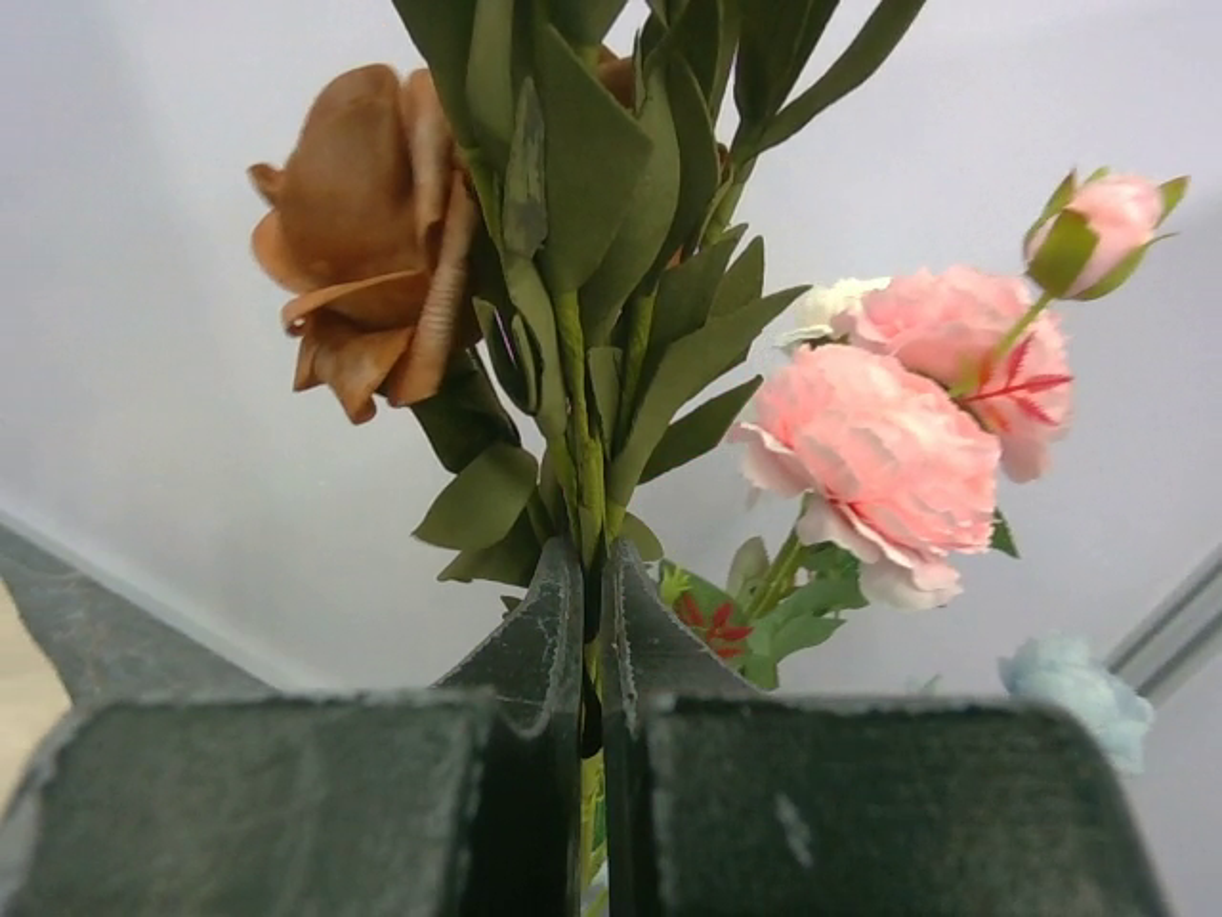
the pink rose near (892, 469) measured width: 0.071 meters
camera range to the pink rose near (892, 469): 0.189 meters
